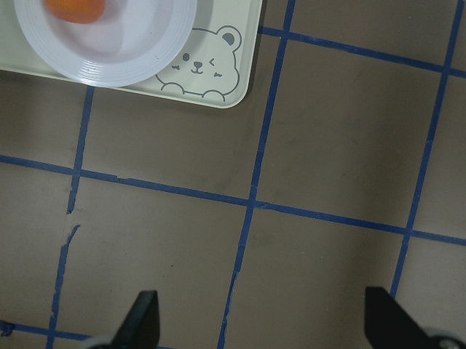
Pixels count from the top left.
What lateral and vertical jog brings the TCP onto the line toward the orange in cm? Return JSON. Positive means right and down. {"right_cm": -20.8, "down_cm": -23.0}
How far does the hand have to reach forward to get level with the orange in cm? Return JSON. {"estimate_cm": 28.4}
